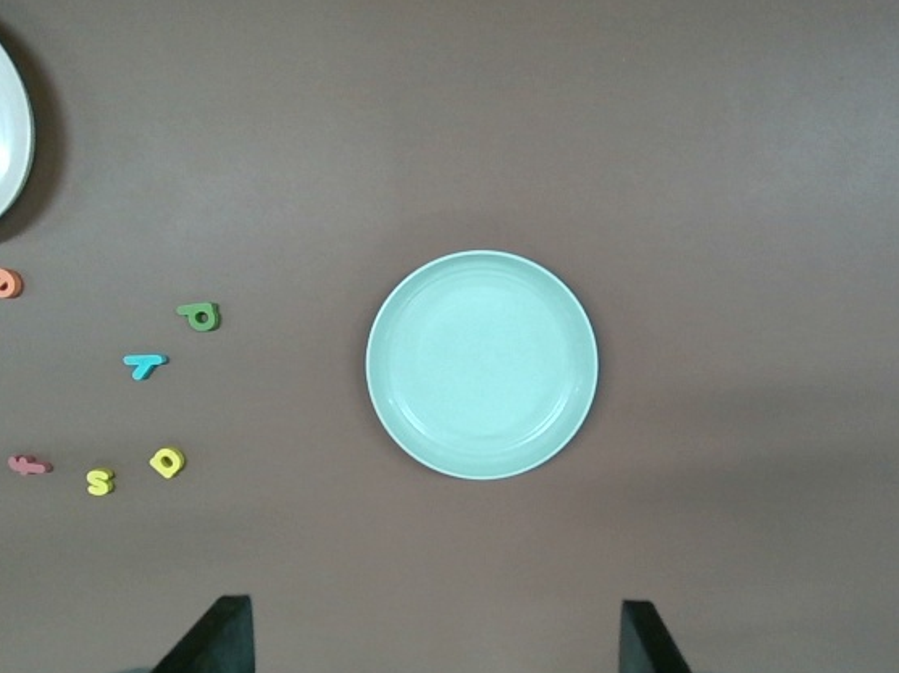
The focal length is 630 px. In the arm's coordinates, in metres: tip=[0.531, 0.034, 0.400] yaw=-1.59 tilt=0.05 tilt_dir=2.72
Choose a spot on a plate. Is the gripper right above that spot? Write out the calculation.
Plate: at (481, 360)
Going straight down, the gripper lands at: (475, 381)
Gap right in the image ≈ 0.006 m
Gap up in the image ≈ 0.019 m
Image right, in the arm's axes = (cos(yaw), sin(yaw)) = (cos(-1.59), sin(-1.59)) = (-0.019, -1.000)
Image up, in the arm's axes = (-sin(yaw), cos(yaw)) = (1.000, -0.019)
Move = gap right × image right + gap up × image up = 0.006 × (-0.019, -1.000) + 0.019 × (1.000, -0.019) = (0.019, -0.006) m
Target = tip + move = (0.531, 0.034) + (0.019, -0.006) = (0.550, 0.028) m
Length of the move = √(0.019² + (-0.006)²) = 0.01992 m
Lined up (within 0.02 m)? 0.01992 < 0.02, so yes
